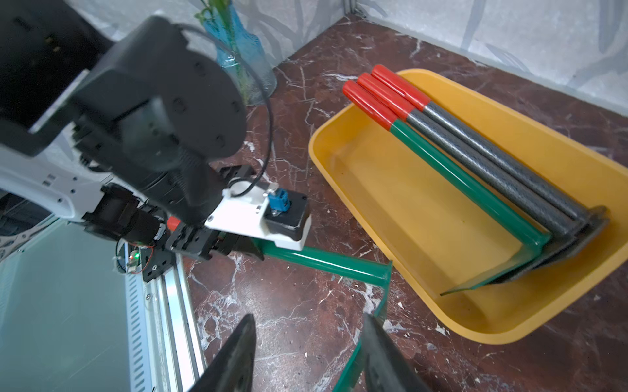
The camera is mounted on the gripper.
To move the view from the green shaft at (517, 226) over to the red grip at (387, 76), should the frame pan left or right? Left.
Suppose a light puff of air blows the green shaft slightly toward the camera's right. Do the green shaft and the red grip end up further apart or closer together? Further apart.
If you rotated this photo by 180 degrees, would the red grip be the lower of the two, compared with the green shaft? Yes.
